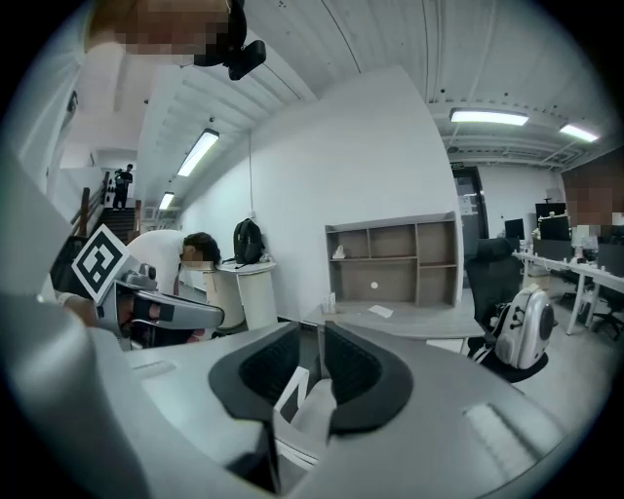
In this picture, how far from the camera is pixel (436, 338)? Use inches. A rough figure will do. ~21in
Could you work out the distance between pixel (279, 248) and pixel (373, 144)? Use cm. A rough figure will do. ~128cm
